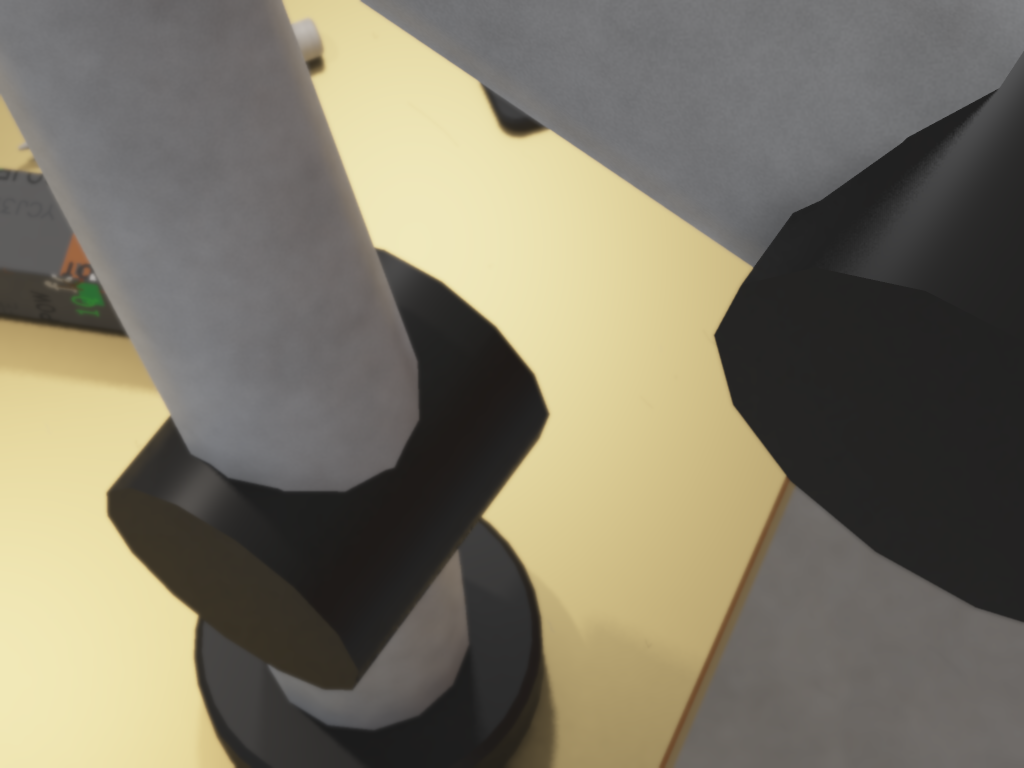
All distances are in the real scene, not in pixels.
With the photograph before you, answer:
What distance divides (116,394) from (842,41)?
0.657 m

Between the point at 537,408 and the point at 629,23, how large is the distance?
1.261 ft

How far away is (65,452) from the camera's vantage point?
3.445 ft

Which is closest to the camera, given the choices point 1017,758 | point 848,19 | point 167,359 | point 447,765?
point 848,19

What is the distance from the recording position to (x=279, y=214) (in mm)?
686

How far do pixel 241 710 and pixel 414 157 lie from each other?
291mm

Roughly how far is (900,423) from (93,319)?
664mm

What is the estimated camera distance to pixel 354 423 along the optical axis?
766mm

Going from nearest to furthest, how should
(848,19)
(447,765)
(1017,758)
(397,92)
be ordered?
(848,19)
(447,765)
(397,92)
(1017,758)

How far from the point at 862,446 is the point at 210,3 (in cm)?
23.1

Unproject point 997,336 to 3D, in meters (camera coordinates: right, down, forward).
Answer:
(0.083, -0.008, 0.420)

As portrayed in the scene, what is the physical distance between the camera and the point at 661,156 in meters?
0.474

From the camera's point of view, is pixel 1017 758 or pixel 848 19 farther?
pixel 1017 758

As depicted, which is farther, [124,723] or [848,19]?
[124,723]

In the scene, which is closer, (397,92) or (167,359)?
(167,359)

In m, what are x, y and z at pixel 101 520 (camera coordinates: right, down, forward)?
(-0.173, 0.057, 1.033)

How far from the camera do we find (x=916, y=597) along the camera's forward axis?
1.840 metres

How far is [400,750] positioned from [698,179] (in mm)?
507

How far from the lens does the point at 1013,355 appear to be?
42.2 centimetres

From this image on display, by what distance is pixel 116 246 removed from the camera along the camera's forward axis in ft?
2.243

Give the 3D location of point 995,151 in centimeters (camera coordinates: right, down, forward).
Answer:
(8.6, -4.2, 43.8)

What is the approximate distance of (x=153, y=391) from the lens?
3.488 feet

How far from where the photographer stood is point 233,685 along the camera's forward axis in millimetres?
957
